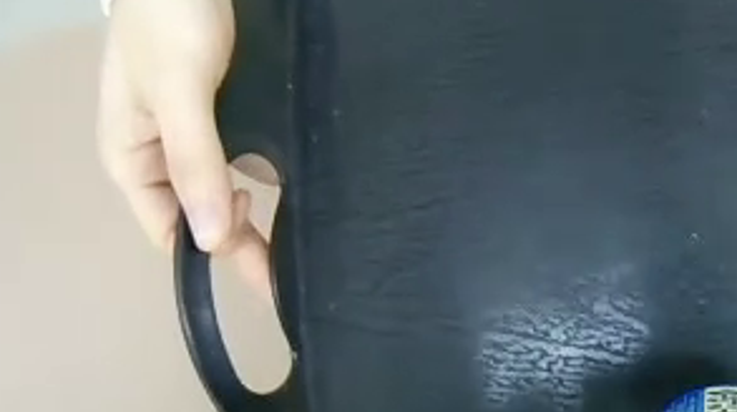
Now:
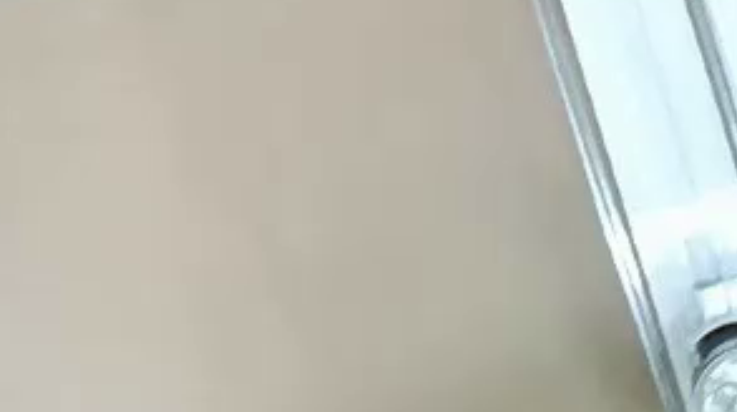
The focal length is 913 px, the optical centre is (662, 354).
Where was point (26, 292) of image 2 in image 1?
[23, 367]
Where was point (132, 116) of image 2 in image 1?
[139, 235]
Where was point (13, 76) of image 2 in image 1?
[34, 157]
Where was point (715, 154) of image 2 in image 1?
out of view
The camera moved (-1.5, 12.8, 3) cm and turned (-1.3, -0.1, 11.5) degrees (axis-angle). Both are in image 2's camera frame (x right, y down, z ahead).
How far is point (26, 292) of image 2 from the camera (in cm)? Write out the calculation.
In image 1: (23, 367)
Lens distortion: too large to triangulate
Depth by eye ≈ 50.8 cm
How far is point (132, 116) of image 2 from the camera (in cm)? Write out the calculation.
In image 1: (139, 235)
Lens distortion: too large to triangulate
Depth by eye ≈ 48.8 cm
